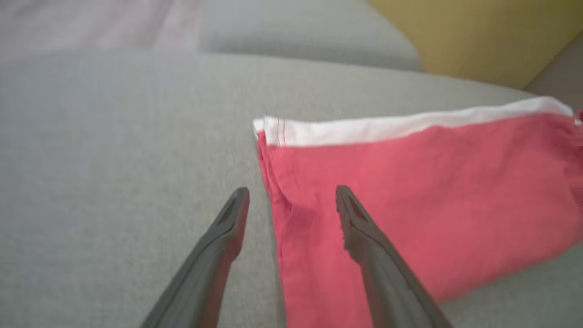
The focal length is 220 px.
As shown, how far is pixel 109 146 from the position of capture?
168 mm

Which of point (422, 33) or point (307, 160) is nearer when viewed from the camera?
point (307, 160)

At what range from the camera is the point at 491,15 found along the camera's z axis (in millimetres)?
459

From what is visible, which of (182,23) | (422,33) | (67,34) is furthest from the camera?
(182,23)

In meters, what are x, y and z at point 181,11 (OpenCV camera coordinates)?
(-0.653, -0.969, 1.288)

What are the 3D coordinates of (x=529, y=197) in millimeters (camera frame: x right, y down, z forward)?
(197, 20, 175)

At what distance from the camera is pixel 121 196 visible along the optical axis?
0.472 feet

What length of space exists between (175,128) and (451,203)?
0.749 ft

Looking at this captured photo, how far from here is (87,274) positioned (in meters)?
0.115

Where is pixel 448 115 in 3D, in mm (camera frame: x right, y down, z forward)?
(146, -55, 204)

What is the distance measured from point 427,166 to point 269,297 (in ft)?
0.489

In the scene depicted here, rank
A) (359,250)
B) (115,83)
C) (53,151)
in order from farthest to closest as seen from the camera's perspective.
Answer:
(115,83)
(53,151)
(359,250)

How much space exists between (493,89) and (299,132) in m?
0.436

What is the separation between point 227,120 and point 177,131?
43 mm

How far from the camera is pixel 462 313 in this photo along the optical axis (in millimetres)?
138

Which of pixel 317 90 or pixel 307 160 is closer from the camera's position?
pixel 307 160

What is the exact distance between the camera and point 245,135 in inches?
7.65

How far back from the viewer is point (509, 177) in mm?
186

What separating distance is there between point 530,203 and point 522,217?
22 millimetres

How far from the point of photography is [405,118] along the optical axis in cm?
20.5

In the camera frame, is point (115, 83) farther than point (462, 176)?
Yes

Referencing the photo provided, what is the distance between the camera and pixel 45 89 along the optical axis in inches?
7.92

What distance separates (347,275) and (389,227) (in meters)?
0.043
